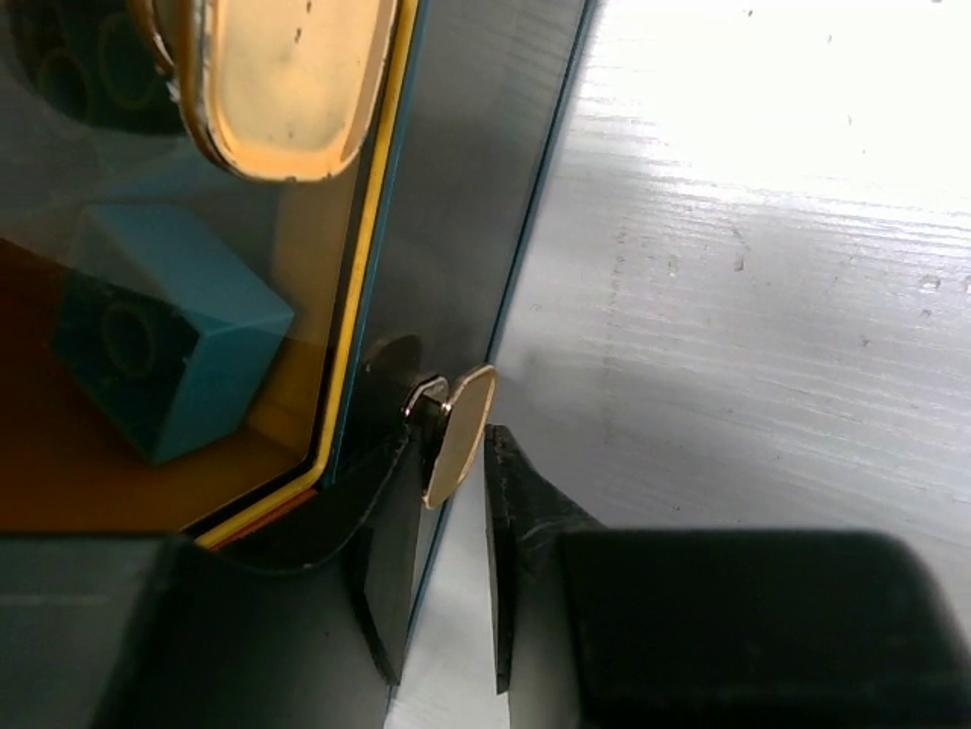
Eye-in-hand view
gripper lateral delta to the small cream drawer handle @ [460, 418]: right by 0.2cm
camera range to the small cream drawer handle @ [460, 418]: 15.3cm
